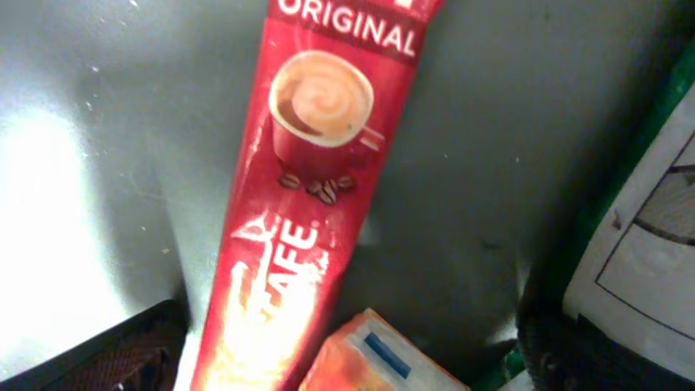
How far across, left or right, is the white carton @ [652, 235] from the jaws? Right by 0.060 meters
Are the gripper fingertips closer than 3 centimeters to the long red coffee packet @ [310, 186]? No
